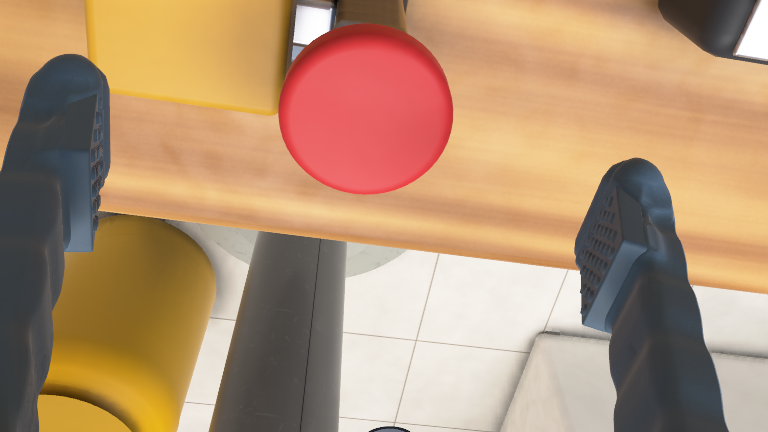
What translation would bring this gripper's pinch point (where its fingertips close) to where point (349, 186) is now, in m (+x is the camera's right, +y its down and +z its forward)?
(-0.005, 0.005, 0.031)

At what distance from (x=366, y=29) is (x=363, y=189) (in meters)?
0.05

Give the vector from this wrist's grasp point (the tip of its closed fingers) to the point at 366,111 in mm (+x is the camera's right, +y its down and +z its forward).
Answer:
(1, -16, 18)

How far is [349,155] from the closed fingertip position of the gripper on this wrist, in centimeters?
2.6

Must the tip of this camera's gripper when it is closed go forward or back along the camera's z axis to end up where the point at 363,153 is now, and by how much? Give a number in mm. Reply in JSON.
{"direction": "forward", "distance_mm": 25}

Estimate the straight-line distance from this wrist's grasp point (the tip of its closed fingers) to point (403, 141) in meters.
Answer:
0.03

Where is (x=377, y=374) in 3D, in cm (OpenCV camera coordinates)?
(-1.6, 40.0, 168.6)

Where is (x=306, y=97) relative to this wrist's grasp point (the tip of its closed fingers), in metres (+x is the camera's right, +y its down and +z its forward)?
(-0.016, -0.020, 0.015)

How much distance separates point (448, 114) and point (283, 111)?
0.158 feet

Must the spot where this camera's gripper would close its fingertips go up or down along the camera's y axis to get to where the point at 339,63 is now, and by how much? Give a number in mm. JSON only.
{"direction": "up", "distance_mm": 28}

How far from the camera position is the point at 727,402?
4.944ft

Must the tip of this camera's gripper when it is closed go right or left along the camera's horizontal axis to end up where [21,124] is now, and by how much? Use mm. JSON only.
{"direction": "left", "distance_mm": 68}

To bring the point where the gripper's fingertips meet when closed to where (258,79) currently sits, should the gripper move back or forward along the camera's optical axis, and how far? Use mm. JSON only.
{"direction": "forward", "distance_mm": 63}

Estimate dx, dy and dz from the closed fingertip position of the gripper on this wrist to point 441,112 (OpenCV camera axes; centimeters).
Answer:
(2.3, -1.6, 1.8)

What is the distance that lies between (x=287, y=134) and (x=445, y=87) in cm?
4.8

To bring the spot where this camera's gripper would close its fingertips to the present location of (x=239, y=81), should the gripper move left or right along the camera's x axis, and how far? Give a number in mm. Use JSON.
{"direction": "left", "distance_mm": 46}

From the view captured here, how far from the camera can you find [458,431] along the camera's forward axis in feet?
5.94

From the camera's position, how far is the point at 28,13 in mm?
306

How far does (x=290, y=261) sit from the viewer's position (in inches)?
37.25

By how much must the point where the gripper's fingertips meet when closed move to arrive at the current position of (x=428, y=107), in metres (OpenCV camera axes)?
(0.019, -0.017, 0.017)
